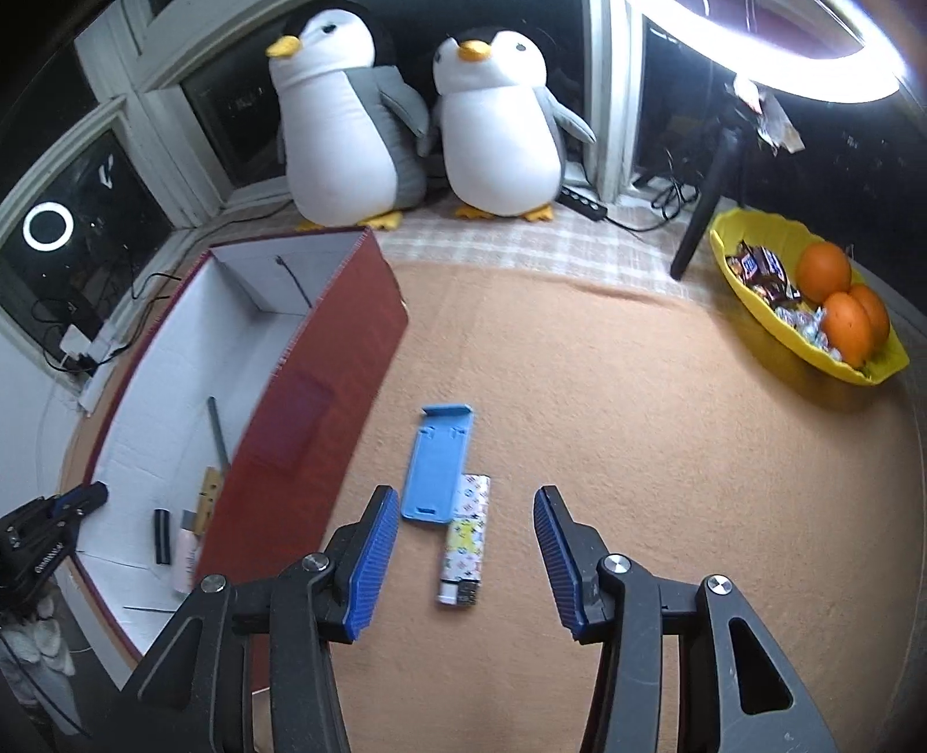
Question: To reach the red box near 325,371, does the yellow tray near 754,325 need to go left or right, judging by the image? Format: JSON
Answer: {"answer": "left"}

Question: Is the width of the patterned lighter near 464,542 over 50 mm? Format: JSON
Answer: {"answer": false}

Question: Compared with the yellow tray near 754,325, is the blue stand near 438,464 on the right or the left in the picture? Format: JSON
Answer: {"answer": "left"}

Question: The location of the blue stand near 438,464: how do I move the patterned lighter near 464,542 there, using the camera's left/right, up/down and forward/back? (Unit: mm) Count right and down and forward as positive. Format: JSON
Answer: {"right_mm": -17, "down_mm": -43, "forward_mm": 26}

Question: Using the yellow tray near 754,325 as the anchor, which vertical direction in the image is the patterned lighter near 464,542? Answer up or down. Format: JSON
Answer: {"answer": "down"}

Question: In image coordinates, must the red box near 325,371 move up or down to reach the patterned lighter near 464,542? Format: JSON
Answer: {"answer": "down"}

